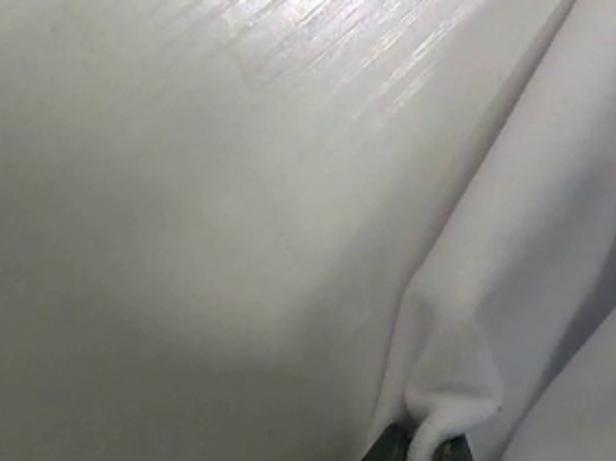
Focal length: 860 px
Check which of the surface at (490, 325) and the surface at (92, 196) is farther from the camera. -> The surface at (490, 325), I'd say.
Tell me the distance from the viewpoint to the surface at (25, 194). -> 3.7 inches.
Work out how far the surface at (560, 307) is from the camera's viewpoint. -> I'd say 6.4 inches.
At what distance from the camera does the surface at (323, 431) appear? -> I'd say 5.4 inches.
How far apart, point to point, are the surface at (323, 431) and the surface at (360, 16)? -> approx 2.5 inches
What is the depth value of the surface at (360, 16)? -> Roughly 4.7 inches.
